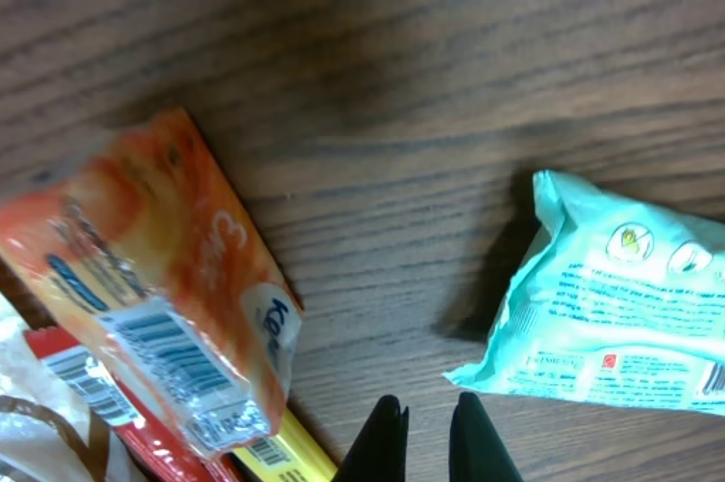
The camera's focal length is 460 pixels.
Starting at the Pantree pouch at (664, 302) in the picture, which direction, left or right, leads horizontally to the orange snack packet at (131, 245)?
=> left
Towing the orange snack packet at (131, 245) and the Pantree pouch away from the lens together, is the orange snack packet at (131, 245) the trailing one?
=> yes
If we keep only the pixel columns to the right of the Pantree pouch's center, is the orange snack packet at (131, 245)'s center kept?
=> no
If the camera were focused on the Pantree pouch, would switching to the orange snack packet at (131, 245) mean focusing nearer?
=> yes
